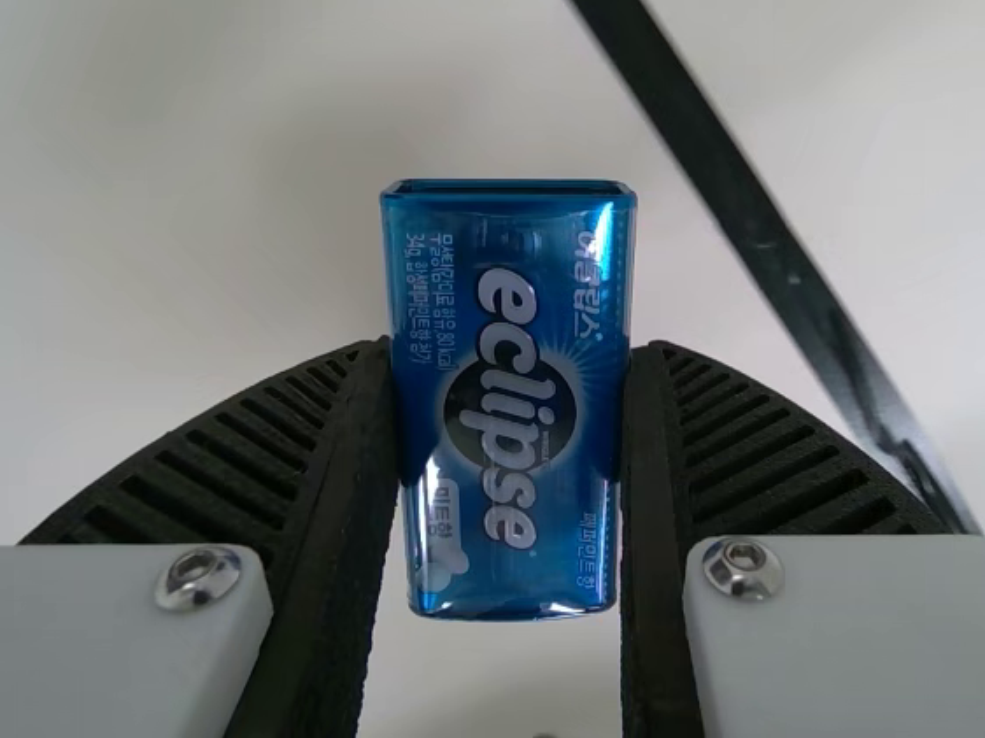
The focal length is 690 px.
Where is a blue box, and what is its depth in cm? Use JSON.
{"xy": [509, 272], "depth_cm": 10.3}
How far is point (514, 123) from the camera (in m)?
0.212
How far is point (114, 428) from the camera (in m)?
0.234
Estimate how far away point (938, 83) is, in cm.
20.1
